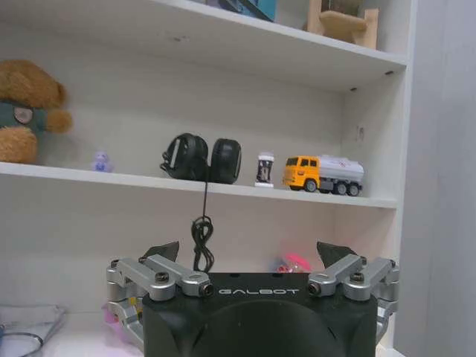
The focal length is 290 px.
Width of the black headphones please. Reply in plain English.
8.4 centimeters or so.
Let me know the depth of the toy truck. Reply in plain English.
Roughly 70.7 centimeters from the viewpoint.
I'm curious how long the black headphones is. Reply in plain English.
I'd put the black headphones at 16.8 centimeters.
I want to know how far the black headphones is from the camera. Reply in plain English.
Close to 56.9 centimeters.
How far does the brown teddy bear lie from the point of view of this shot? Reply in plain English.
Roughly 61.0 centimeters.
